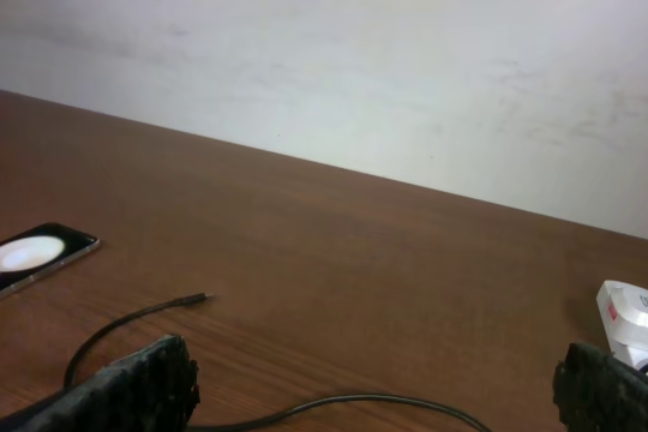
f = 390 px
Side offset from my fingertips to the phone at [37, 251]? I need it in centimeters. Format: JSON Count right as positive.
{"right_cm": -32.9}

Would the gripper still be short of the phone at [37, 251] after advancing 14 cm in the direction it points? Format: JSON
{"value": true}

